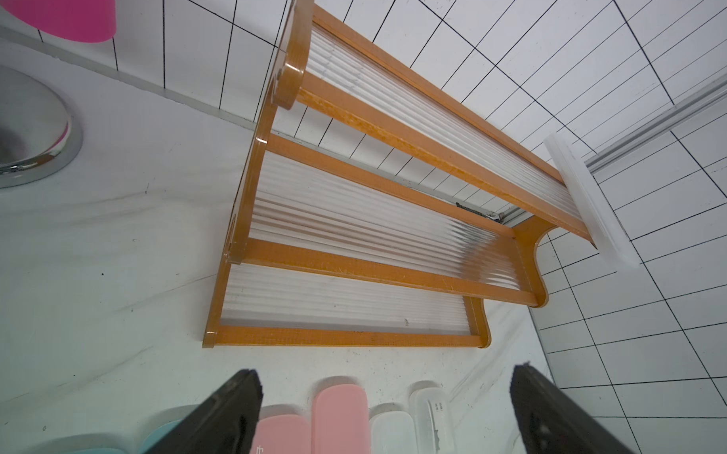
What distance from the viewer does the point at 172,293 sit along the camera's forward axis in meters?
0.323

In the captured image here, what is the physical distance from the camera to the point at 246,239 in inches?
9.01

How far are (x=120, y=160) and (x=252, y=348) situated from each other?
283 mm

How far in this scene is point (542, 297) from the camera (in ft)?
1.458

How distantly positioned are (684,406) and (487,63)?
73.2cm

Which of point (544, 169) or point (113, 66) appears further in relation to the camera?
point (113, 66)

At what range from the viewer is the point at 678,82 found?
0.503 meters

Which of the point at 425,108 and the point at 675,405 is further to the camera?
the point at 675,405

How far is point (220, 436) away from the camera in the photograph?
7.8 centimetres

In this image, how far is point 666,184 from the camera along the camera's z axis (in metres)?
0.557

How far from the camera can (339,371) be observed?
383 millimetres

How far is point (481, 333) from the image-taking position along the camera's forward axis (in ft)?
1.748

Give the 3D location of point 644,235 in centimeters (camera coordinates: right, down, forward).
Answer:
(64.0, 1.7, 57.6)

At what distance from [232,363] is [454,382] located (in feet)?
1.239

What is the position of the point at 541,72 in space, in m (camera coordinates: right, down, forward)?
(0.330, -0.268, 0.477)

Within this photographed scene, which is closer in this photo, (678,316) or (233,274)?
(233,274)

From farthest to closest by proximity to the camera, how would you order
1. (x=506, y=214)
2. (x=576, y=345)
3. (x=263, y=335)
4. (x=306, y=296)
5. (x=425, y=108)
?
(x=506, y=214)
(x=576, y=345)
(x=306, y=296)
(x=263, y=335)
(x=425, y=108)

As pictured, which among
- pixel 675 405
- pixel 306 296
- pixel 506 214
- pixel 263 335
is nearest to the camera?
pixel 263 335

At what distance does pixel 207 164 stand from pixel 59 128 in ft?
0.476

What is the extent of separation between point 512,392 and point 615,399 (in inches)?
30.92

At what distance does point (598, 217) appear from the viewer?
0.328 meters

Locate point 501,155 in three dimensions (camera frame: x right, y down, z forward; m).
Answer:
(0.157, -0.075, 0.295)

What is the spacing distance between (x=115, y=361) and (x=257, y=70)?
39.9cm
